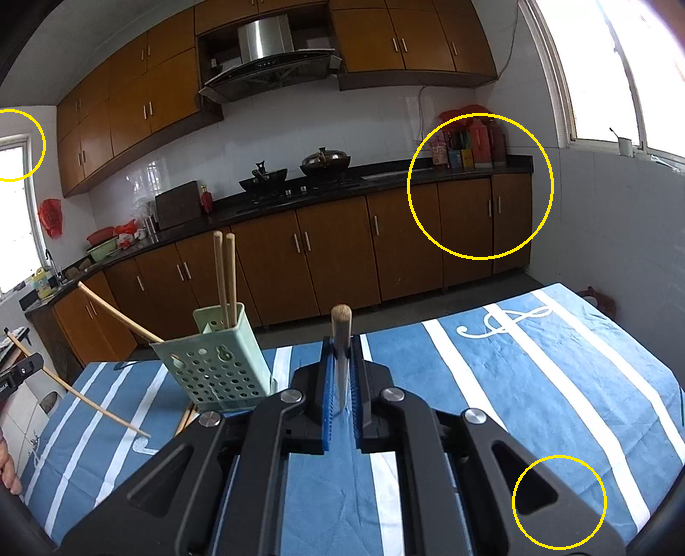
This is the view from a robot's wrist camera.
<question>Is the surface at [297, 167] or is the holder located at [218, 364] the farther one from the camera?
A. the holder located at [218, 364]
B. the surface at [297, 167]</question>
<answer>B</answer>
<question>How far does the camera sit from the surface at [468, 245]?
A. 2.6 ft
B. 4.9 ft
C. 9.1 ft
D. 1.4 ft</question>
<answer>B</answer>
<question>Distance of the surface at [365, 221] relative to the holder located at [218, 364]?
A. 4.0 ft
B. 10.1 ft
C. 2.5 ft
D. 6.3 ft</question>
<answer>A</answer>
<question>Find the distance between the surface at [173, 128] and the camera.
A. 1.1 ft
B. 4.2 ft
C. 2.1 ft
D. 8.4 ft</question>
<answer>B</answer>
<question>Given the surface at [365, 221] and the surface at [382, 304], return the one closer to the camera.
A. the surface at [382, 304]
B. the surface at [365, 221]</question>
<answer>B</answer>
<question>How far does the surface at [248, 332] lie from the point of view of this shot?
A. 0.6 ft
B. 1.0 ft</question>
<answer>B</answer>
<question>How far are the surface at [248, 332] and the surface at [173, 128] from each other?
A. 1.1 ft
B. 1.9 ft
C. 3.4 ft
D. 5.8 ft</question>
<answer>D</answer>
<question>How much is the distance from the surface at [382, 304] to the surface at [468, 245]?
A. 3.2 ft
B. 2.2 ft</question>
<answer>B</answer>
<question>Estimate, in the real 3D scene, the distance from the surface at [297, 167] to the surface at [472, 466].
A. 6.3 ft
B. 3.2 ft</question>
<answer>A</answer>
